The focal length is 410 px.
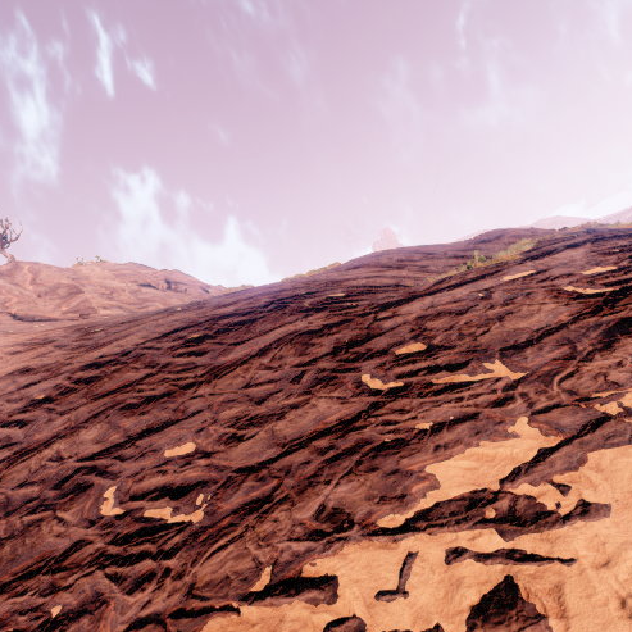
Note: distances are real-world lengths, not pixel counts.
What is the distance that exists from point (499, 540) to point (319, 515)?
48.2 inches

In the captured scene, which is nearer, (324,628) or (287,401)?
(324,628)

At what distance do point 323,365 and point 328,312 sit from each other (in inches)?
85.7

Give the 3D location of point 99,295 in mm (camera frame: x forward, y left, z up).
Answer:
(26344, 13264, 1109)

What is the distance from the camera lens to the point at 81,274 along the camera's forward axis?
94.1 ft

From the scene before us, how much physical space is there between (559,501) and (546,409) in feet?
3.44

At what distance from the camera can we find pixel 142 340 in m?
9.32

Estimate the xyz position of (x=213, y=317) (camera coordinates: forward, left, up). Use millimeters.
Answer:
(9421, 2283, -77)

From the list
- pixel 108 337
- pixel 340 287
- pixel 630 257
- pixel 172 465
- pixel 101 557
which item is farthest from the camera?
pixel 108 337

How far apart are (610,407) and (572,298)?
2.84m

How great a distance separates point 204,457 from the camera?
4.35 m

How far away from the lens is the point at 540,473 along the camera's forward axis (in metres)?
2.25

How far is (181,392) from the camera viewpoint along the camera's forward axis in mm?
6239

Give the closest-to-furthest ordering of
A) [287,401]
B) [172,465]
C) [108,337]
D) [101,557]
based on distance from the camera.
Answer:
1. [101,557]
2. [172,465]
3. [287,401]
4. [108,337]

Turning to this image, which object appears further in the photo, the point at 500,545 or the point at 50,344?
the point at 50,344

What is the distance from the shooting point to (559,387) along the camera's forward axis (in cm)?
314

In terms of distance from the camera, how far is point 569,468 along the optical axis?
2175 millimetres

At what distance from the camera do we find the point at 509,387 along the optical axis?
346 cm

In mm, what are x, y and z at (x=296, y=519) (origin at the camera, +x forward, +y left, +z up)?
(2763, 131, -1428)

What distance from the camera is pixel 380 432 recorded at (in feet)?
11.6

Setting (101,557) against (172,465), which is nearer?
(101,557)

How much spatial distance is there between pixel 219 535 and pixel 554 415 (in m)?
2.58

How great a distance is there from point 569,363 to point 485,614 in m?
2.62
